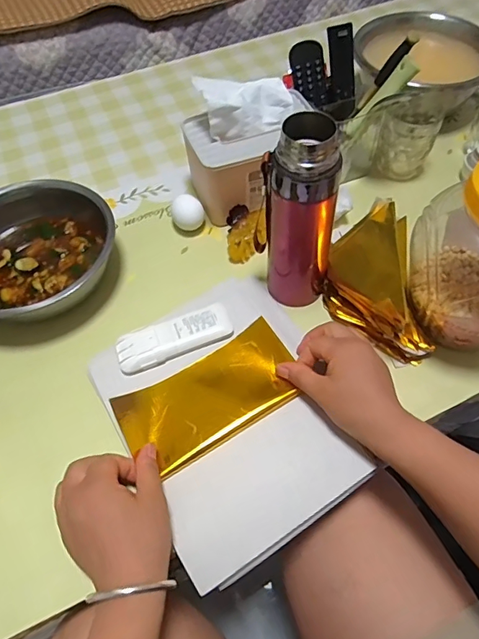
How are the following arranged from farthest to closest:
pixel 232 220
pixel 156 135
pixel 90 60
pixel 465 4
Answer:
pixel 90 60 → pixel 465 4 → pixel 156 135 → pixel 232 220

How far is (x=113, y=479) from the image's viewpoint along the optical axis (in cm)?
37.4

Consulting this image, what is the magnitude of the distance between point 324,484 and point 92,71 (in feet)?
3.897

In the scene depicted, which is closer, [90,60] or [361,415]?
[361,415]

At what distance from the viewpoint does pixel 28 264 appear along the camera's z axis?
547 millimetres

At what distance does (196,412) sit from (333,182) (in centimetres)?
25.5

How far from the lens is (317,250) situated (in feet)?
1.514

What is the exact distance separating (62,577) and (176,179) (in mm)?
511

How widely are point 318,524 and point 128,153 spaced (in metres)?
0.586

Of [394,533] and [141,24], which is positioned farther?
[141,24]

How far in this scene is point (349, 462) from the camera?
1.369ft

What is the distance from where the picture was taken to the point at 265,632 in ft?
2.443

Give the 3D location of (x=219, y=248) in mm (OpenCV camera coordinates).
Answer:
(-25, -93, 575)

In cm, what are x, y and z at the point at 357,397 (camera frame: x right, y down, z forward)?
(10.4, 6.8, 39.2)

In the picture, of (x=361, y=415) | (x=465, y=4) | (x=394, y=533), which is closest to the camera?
(x=361, y=415)

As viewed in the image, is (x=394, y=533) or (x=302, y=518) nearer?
(x=302, y=518)

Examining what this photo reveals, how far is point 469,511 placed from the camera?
0.349m

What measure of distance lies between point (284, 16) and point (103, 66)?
548 mm

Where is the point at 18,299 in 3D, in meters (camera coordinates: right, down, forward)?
(-0.260, -0.025, 0.530)

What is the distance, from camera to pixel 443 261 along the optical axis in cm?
47.9

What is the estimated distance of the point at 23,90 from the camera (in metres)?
1.125

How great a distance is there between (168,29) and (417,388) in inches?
45.77

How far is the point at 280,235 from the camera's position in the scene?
45.4 centimetres
